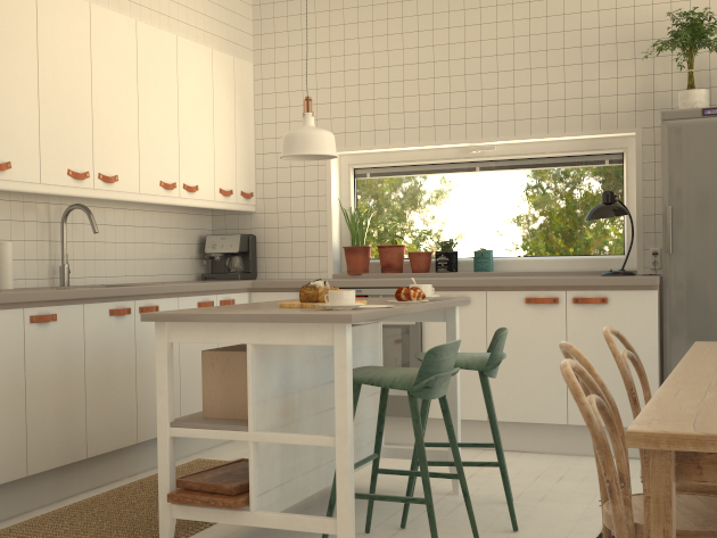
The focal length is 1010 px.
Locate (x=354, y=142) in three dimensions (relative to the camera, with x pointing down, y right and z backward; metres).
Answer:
(-0.78, -0.03, -6.29)

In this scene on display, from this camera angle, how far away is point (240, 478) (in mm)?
3577

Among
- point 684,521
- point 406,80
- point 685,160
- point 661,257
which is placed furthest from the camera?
point 406,80

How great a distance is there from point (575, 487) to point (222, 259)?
287 cm

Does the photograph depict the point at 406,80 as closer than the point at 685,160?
No

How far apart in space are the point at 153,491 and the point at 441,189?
8.94 feet

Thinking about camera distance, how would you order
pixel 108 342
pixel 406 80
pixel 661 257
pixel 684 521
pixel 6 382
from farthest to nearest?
pixel 406 80
pixel 661 257
pixel 108 342
pixel 6 382
pixel 684 521

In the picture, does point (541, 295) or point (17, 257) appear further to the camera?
point (541, 295)

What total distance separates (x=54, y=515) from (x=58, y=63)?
2071 millimetres

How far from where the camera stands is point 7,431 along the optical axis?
3978 millimetres

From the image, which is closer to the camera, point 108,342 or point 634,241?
point 108,342

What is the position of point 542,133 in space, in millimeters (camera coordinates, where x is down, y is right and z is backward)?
(-777, 1052, -5864)

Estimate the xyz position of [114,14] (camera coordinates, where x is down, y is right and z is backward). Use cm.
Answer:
(-130, -124, -509)

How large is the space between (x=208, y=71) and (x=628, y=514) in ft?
14.7

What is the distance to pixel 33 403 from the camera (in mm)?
4128

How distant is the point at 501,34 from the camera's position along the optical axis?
5945 mm

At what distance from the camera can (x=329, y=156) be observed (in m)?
4.03

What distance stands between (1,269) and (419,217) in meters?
2.68

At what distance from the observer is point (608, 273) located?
553cm

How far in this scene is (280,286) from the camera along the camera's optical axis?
19.1 ft

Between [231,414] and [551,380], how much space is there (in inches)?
89.6

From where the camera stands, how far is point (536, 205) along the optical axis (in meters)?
6.06

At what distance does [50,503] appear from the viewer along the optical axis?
4.30 m
